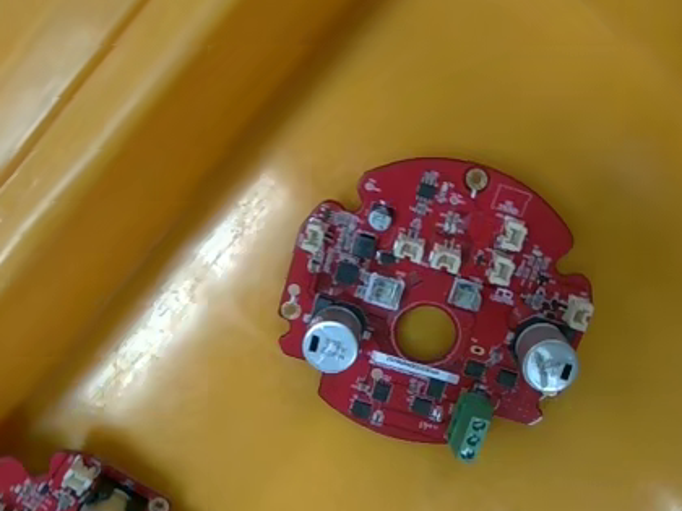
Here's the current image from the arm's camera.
Prompt: check: width of the circuit board at <491, 255> < 5 centimeters? Reply YES or NO.
Response: NO.

Prompt: How wide do my fingers need to spread to hold the green connector in cm?
Response: 1.1 centimeters.

Prompt: Give the depth of the green connector relative to the camera. Answer in cm.
Response: 18.9 centimeters.

Prompt: Figure out the length of the green connector. Answer in cm.
Response: 2.0 centimeters.

Prompt: Please estimate how far the circuit board at <491, 255> lies from the green connector at <471, 417>. Answer in cm.
Response: 4.8 centimeters.

